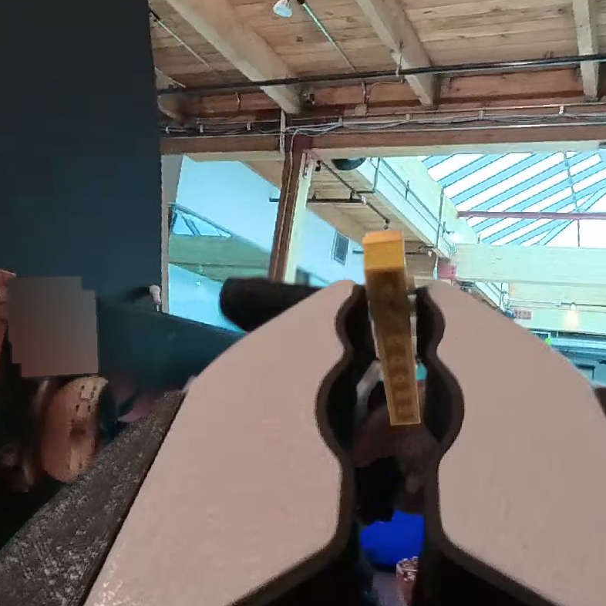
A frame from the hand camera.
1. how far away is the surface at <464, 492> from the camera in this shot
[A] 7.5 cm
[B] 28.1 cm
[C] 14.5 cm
[A]
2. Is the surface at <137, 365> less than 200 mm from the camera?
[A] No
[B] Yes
[A]
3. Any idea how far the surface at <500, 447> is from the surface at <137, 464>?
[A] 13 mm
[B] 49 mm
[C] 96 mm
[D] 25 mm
[B]
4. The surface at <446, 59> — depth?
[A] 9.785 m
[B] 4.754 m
[B]
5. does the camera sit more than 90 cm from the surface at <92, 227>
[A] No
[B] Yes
[A]
